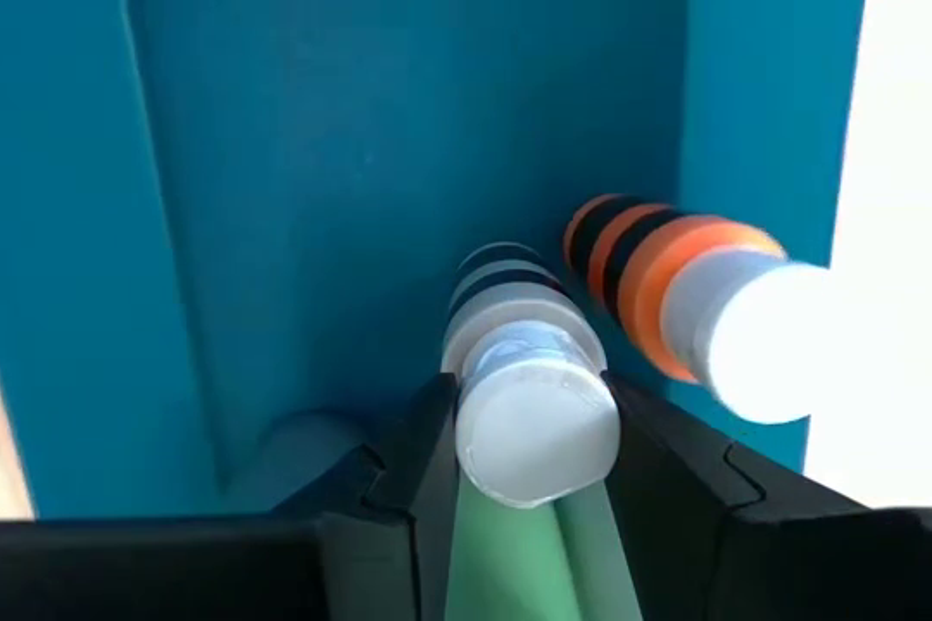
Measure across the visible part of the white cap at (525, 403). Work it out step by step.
Real span ≈ 3.1 cm
Opposite edges: (494, 330), (563, 494)
Apparent span = √((563 − 494)² + (494 − 330)²) = 178 px
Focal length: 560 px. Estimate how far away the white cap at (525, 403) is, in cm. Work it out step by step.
Distance from the camera = focal length × real span / apparent span = 560 × 3.1 / 178 = 9.8 cm
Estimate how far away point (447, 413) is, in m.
0.09
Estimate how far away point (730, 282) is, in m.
0.09
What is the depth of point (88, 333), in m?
0.14
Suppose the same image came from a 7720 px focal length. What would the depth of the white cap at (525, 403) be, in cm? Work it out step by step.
Distance from the camera = focal length × real span / apparent span = 7720 × 3.1 / 178 = 134.4 cm
